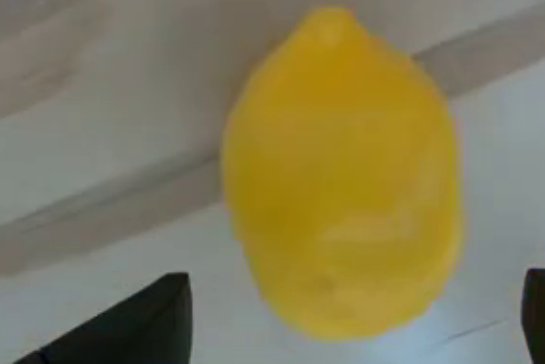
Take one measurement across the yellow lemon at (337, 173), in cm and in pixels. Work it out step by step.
Actual size ≈ 4.6 cm
Opposite edges: (224, 177), (460, 169)
Apparent size = √((460 - 224)² + (177 - 169)²) = 236 px
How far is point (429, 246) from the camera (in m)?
0.116
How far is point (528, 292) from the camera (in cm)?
10.5
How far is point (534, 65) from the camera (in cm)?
15.1
